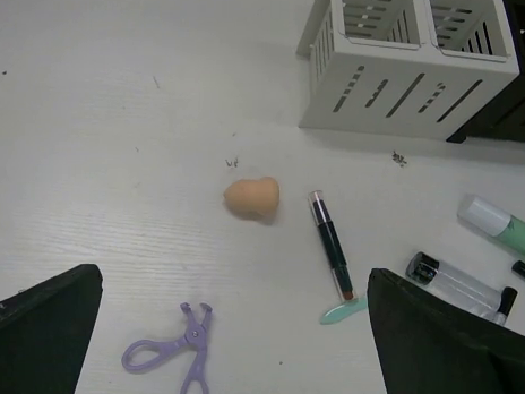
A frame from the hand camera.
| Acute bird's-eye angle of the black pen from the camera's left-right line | 74 deg |
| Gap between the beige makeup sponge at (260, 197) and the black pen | 43 mm |
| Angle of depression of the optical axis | 64 deg |
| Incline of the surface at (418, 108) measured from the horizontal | 89 deg |
